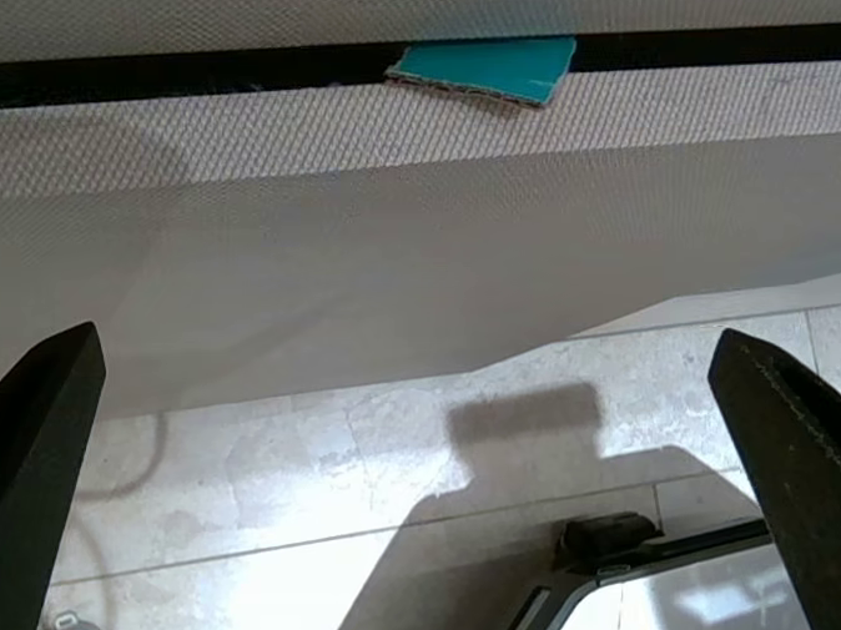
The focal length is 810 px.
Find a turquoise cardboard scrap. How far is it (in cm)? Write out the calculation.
Pixel: (509, 69)
Edge pixels: (391, 78), (565, 71)
Apparent size = √((565 - 391)² + (78 - 71)²) = 174 px
Real size ≈ 3.2 cm
Distance = focal length · real size / apparent size = 810 · 3.2 / 174 = 14.9 cm
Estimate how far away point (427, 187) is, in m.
0.165
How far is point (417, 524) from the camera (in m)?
0.739
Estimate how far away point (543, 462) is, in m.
0.756
